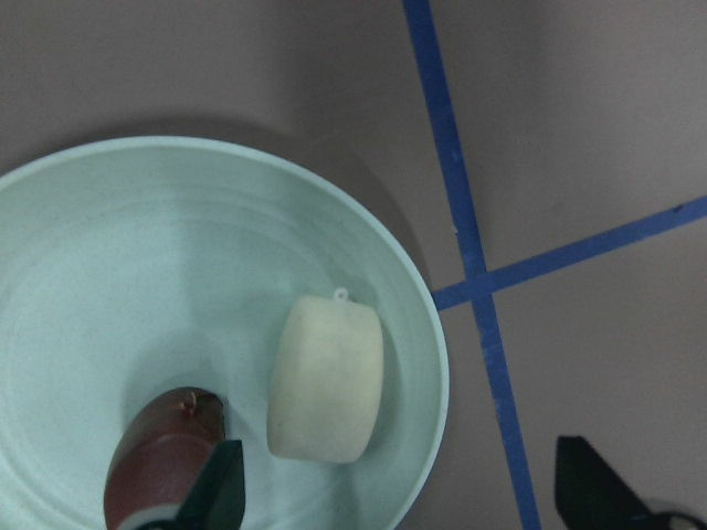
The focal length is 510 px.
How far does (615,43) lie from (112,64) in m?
0.191

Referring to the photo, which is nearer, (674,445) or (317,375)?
(317,375)

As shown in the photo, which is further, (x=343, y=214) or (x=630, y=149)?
(x=630, y=149)

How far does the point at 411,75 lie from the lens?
19.2 centimetres

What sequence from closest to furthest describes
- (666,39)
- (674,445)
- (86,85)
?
1. (86,85)
2. (666,39)
3. (674,445)

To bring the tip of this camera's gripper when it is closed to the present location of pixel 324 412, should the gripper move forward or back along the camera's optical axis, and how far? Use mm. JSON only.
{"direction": "forward", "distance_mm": 22}

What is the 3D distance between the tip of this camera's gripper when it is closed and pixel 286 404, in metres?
0.043

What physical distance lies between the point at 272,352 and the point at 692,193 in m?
0.199

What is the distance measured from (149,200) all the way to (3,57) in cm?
6.3

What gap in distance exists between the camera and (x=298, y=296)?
204mm

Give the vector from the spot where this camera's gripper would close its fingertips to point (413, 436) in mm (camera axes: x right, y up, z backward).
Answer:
(11, -14, -53)

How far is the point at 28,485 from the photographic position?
20.0 cm

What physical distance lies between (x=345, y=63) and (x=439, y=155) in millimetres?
50

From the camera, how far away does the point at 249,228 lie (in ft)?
0.629

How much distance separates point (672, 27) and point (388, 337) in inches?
6.77

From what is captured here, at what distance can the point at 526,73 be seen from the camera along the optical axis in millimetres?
201

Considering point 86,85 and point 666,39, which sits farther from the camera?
point 666,39

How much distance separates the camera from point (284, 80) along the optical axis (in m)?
0.184

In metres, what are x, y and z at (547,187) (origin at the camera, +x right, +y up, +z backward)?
(0.080, 0.032, -0.215)

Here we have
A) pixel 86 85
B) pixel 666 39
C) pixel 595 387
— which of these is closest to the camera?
pixel 86 85

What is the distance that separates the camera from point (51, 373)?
193 millimetres

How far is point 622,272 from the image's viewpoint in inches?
9.22

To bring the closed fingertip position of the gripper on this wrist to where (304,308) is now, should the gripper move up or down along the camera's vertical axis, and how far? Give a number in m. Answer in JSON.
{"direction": "up", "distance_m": 0.042}

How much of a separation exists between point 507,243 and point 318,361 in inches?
3.81

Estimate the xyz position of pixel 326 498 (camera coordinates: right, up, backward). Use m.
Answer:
(-0.014, -0.105, -0.227)

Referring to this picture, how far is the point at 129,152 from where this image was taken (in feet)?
0.528

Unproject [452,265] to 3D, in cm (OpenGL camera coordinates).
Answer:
(4.0, -0.1, -21.7)
